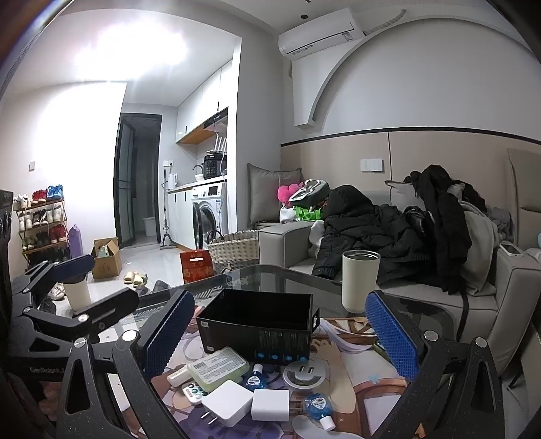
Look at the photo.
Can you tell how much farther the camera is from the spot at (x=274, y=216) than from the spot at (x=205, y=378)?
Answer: 4.8 ft
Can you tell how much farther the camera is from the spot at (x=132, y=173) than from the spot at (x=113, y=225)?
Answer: 2.5 ft
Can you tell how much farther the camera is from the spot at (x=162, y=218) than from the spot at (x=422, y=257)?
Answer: 7.4 ft
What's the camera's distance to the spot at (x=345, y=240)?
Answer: 3.2 ft
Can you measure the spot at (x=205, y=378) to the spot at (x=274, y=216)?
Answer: 4.9 ft
